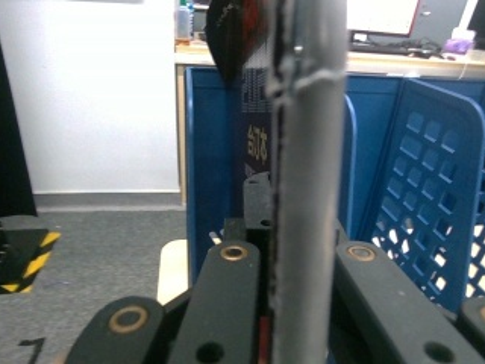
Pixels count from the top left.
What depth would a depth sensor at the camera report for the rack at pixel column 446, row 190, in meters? 0.2
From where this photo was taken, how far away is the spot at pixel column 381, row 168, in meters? 0.3
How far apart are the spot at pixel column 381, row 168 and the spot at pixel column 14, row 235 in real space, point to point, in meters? 1.5
